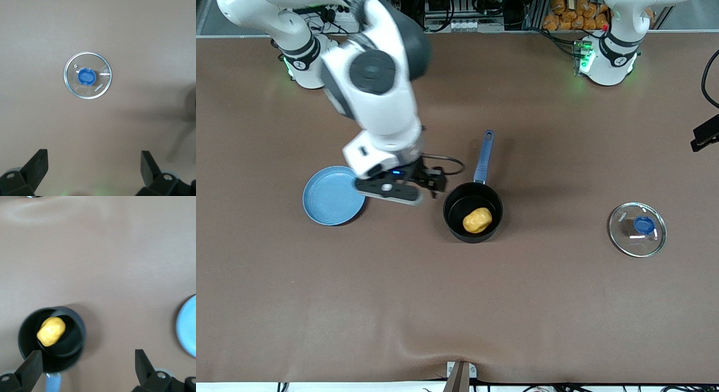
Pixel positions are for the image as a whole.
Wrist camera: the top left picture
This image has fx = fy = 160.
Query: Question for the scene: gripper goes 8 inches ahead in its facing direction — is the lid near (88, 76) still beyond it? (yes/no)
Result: yes
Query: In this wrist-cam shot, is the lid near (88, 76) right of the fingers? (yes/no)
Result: no
